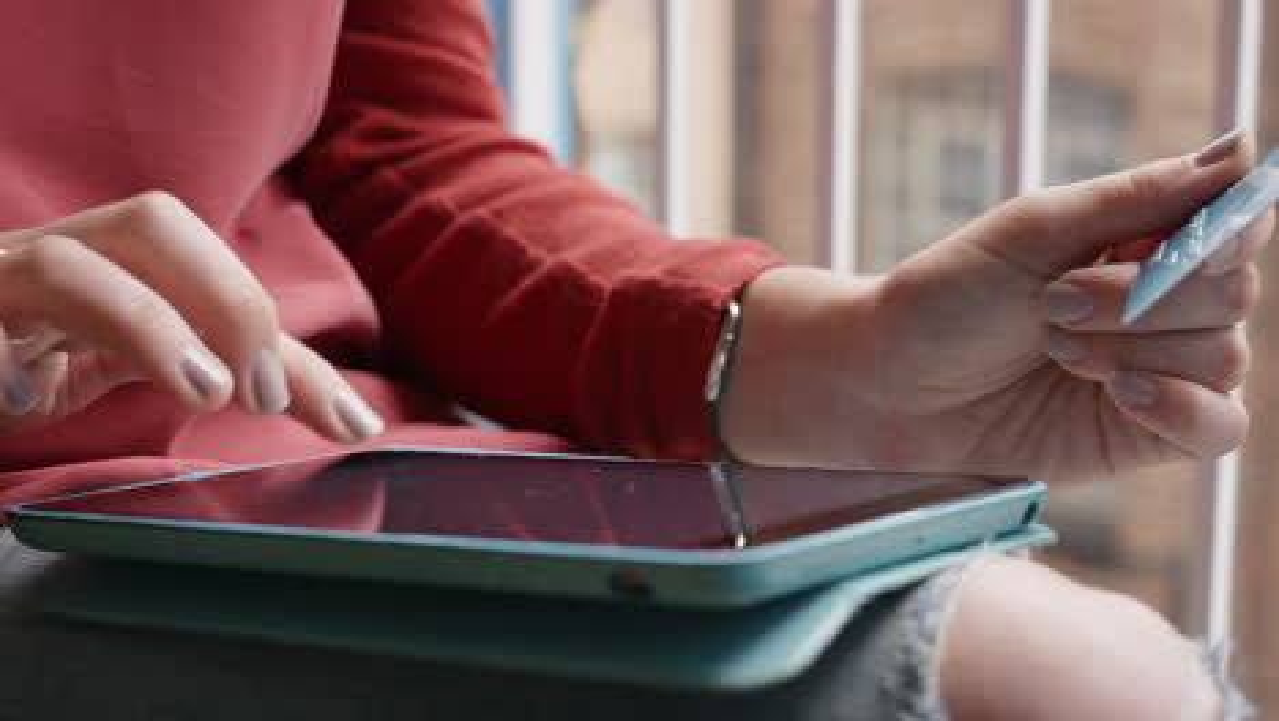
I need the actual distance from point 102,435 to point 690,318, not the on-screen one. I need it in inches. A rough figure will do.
8
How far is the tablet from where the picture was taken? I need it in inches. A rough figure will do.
19
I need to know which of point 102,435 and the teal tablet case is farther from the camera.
point 102,435
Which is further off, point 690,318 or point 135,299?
point 690,318
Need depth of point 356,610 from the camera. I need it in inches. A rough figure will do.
19
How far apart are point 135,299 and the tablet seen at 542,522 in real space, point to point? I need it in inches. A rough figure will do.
4
